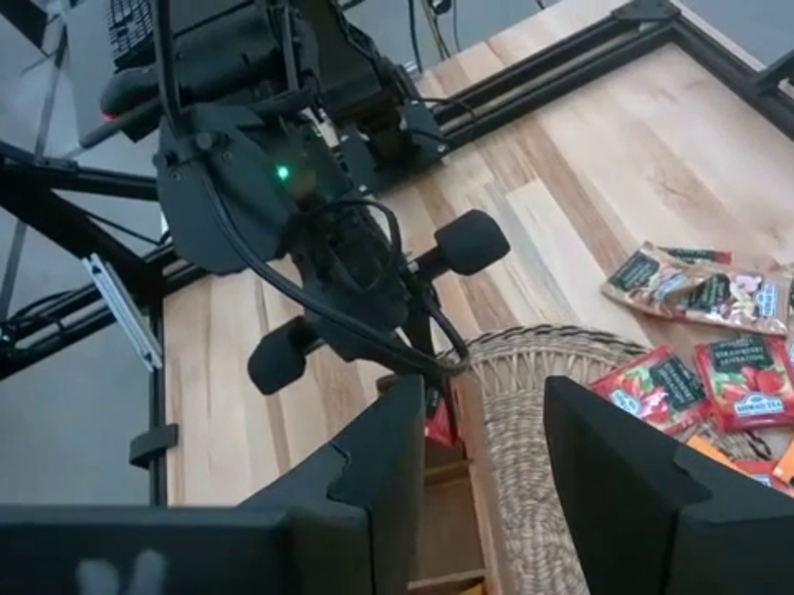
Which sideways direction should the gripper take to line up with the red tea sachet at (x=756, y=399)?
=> right
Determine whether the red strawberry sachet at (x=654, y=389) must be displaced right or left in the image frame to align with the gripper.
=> left
